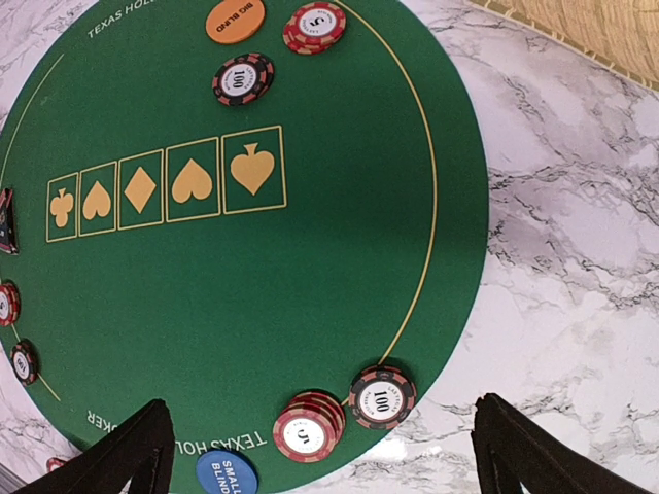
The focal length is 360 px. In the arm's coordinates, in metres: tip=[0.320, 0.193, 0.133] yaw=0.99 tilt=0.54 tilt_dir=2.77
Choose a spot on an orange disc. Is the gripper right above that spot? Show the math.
Orange disc: at (234, 20)
Where the gripper would land: (348, 343)
Error right in the picture ≈ -0.081 m
Error up in the picture ≈ 0.239 m
Picture right, in the arm's axes = (cos(yaw), sin(yaw)) = (cos(0.99), sin(0.99)) = (0.549, 0.836)
Picture up, in the arm's axes = (-sin(yaw), cos(yaw)) = (-0.836, 0.549)
Move = error right × picture right + error up × picture up = -0.081 × (0.549, 0.836) + 0.239 × (-0.836, 0.549) = (-0.244, 0.063) m
New position = tip + move = (0.320, 0.193) + (-0.244, 0.063) = (0.076, 0.256) m
Length of the move = √((-0.244)² + 0.063²) = 0.252 m
Lined up (within 0.02 m)? 0.252 ≥ 0.02, so no
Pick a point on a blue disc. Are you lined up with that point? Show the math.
Blue disc: at (222, 472)
Where the gripper would land: (348, 343)
Error right in the picture ≈ -0.090 m
Error up in the picture ≈ -0.102 m
Picture right, in the arm's axes = (cos(yaw), sin(yaw)) = (cos(0.99), sin(0.99)) = (0.549, 0.836)
Picture up, in the arm's axes = (-sin(yaw), cos(yaw)) = (-0.836, 0.549)
Move = error right × picture right + error up × picture up = -0.090 × (0.549, 0.836) + (-0.102) × (-0.836, 0.549) = (0.036, -0.131) m
New position = tip + move = (0.320, 0.193) + (0.036, -0.131) = (0.356, 0.062) m
Length of the move = √(0.036² + (-0.131)²) = 0.136 m
Lined up (within 0.02 m)? 0.136 ≥ 0.02, so no
